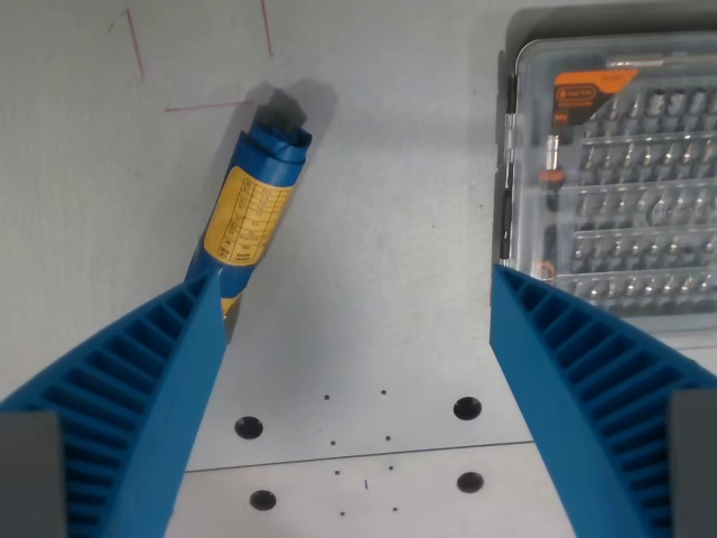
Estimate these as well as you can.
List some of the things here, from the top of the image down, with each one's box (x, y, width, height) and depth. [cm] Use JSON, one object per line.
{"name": "clear plastic screwdriver case", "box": [503, 34, 214, 301], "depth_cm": 35.2}
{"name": "blue cylindrical tube", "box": [186, 121, 125, 192], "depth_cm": 32.6}

